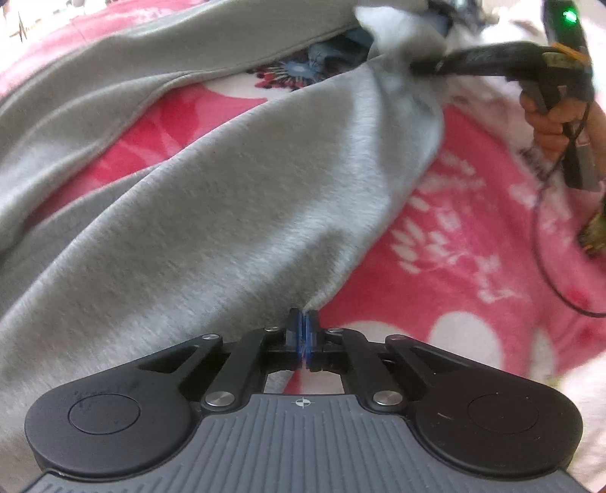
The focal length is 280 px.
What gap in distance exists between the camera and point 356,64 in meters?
0.334

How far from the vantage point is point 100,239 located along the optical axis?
12.3 centimetres

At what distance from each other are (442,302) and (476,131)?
13.46 inches

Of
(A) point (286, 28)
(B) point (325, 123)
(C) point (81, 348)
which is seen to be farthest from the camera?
(A) point (286, 28)

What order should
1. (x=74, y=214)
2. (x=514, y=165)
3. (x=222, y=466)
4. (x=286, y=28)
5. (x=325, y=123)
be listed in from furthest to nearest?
1. (x=514, y=165)
2. (x=286, y=28)
3. (x=325, y=123)
4. (x=74, y=214)
5. (x=222, y=466)

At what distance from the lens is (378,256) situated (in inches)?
8.71

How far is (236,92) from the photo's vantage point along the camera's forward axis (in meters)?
0.249

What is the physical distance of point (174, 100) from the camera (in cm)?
22.6

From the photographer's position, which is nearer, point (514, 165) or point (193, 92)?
point (193, 92)

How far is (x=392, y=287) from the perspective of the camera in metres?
0.214

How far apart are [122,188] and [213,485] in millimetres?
185

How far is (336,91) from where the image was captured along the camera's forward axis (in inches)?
8.03

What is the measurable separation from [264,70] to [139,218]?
0.241 m

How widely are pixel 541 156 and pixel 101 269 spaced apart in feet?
2.630

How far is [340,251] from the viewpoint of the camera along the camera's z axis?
17.3 cm

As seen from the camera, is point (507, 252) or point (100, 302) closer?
point (100, 302)

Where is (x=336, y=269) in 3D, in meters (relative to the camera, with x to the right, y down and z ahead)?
(0.018, 0.010, 0.170)

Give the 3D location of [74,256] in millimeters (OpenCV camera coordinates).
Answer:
(-122, 2, 115)

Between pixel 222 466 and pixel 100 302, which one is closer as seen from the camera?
pixel 222 466

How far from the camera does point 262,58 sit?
279mm

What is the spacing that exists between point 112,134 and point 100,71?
0.113 m

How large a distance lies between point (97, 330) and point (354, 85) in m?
0.257

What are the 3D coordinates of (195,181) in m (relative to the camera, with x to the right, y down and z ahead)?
(-0.062, -0.040, 0.149)
